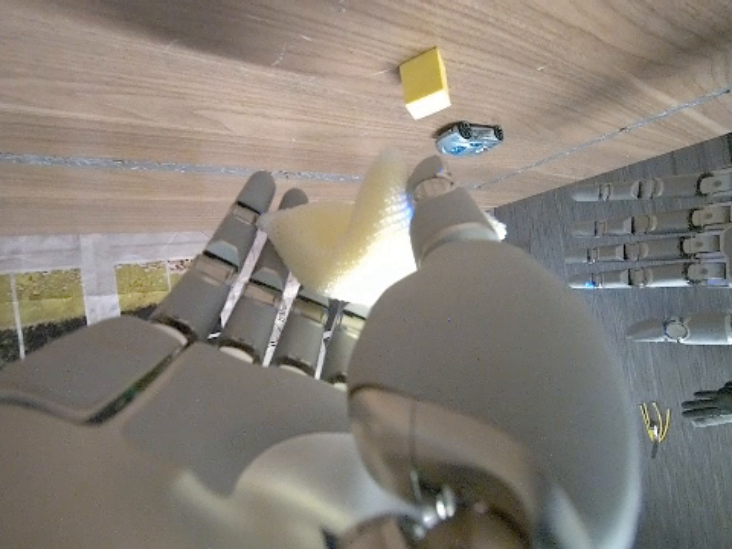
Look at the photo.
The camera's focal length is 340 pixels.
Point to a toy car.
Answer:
(468, 138)
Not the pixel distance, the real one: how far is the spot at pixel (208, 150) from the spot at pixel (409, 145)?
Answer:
The straight-line distance between the spot at pixel (208, 150) and the spot at pixel (409, 145) is 194 mm.
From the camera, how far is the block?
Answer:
In camera coordinates, the block has a depth of 221 mm.
